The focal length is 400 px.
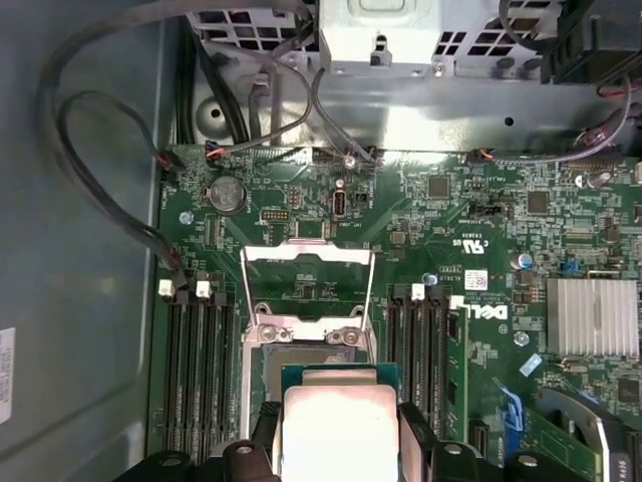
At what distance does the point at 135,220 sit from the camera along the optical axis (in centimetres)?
17.1

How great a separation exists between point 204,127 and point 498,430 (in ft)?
0.826

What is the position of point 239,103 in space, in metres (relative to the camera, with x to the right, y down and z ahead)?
(-0.053, -0.091, 0.254)

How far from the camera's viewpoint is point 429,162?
0.764 feet

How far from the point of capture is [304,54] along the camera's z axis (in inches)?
9.68

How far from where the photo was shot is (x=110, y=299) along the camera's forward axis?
0.188 metres

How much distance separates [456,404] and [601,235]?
0.427 feet

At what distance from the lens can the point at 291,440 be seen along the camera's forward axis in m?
0.143

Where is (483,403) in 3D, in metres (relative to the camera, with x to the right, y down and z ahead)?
(0.091, 0.089, 0.223)

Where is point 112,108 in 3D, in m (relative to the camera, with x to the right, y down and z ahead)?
(-0.097, -0.063, 0.182)

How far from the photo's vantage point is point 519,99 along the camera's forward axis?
9.79 inches

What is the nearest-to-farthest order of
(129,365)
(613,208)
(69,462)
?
(69,462)
(129,365)
(613,208)

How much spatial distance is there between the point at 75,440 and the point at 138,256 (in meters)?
0.090

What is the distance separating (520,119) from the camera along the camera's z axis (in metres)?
0.247

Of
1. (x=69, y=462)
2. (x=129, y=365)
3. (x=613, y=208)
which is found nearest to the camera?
(x=69, y=462)

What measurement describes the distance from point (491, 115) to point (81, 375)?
0.262m

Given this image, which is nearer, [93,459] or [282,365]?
[93,459]

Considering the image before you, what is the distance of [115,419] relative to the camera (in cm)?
19.5

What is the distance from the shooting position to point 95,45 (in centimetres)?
16.5

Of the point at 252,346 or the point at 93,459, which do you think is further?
the point at 252,346

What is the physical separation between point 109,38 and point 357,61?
0.114 m

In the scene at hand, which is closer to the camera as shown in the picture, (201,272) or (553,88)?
(201,272)
